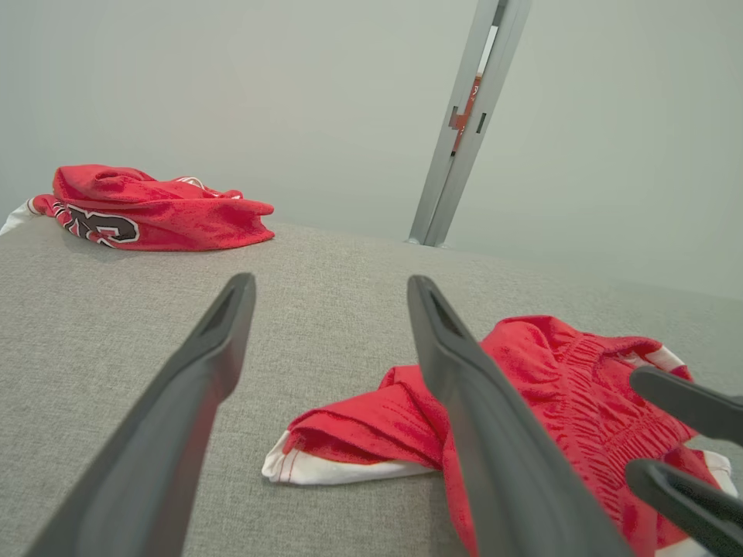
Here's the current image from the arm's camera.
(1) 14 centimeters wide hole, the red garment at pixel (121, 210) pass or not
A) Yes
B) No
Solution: A
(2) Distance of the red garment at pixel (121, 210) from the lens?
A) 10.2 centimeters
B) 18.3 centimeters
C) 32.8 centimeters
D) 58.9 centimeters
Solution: C
